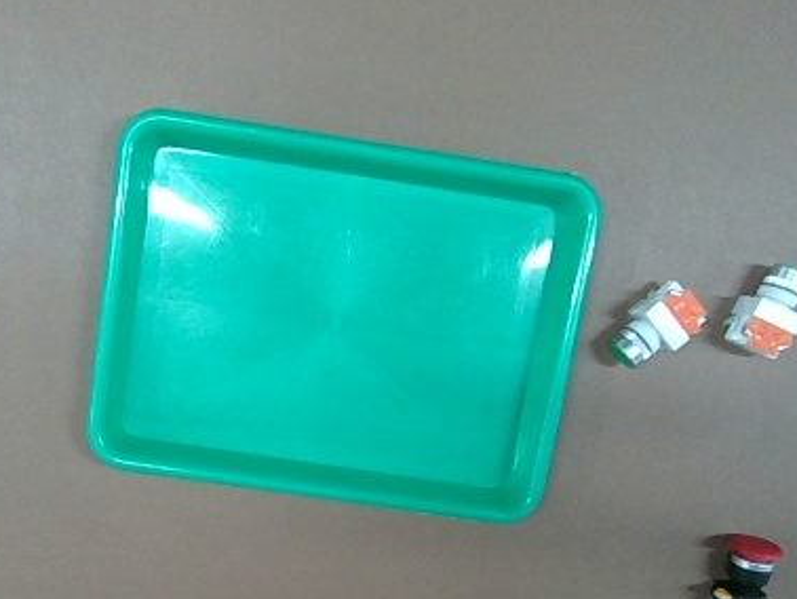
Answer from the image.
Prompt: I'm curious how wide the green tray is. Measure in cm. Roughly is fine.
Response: 34

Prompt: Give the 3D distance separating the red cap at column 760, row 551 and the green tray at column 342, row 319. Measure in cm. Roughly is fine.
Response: 36

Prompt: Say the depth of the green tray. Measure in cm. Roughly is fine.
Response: 60

